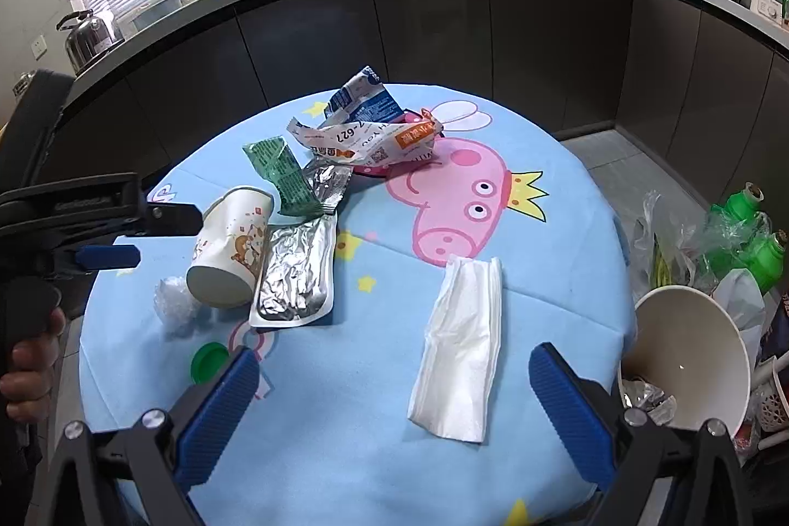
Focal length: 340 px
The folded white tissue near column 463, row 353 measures 4.3 cm across.
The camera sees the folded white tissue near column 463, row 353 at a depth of 18.0 cm.
